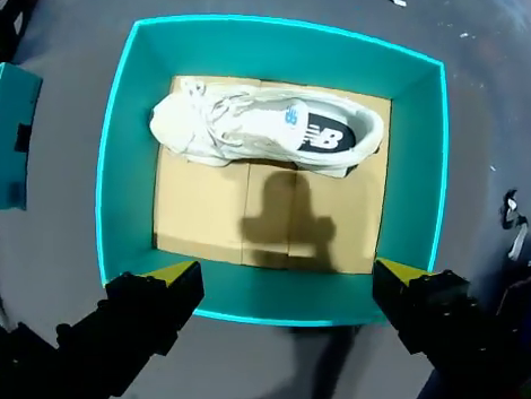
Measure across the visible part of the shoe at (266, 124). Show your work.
Real size: about 7.7 cm
Opposite edges: (263, 158), (270, 87)
Size in pixels = sqrt((270 - 263)^2 + (158 - 87)^2) = 71 px
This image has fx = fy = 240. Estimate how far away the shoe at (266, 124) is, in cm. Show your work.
Distance from the camera = focal length * real size / size in pixels = 240 * 7.7 / 71 = 26.0 cm
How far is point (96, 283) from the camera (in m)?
0.316
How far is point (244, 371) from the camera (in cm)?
33.8
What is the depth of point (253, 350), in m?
0.341
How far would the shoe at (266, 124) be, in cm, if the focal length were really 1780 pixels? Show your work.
Distance from the camera = focal length * real size / size in pixels = 1780 * 7.7 / 71 = 193.0 cm
